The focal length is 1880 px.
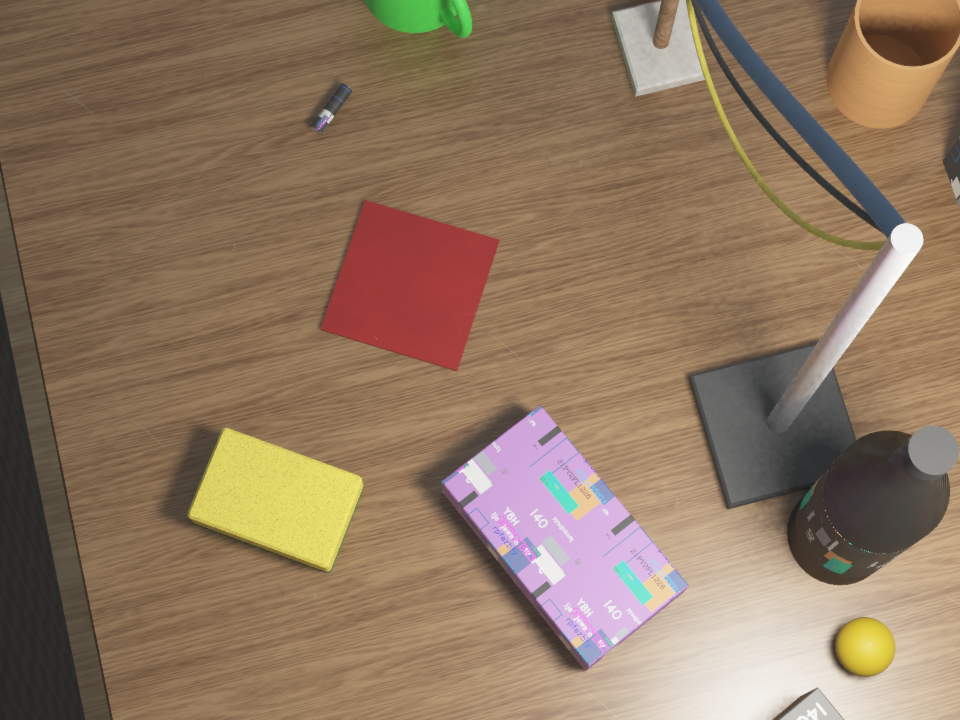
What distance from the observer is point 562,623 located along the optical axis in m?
1.34

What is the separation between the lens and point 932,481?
44.64 inches

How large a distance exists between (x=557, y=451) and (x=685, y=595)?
0.14 meters

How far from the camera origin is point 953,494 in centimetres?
141.1

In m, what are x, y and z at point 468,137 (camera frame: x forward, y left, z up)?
(1.483, 0.009, 0.176)

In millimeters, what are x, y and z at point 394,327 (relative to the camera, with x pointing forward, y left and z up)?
(1439, 65, 25)

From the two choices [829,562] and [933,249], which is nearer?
[829,562]

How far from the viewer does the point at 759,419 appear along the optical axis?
4.626ft

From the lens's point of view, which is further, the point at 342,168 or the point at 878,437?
the point at 342,168

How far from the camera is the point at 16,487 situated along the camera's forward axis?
1985mm

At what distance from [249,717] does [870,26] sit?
71.8 cm

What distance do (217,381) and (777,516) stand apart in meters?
0.43

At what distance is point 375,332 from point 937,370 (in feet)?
1.41

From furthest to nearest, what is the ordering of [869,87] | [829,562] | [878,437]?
[869,87] → [829,562] → [878,437]

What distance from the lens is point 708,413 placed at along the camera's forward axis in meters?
1.41

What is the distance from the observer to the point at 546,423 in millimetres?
1382

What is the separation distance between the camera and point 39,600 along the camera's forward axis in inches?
77.15
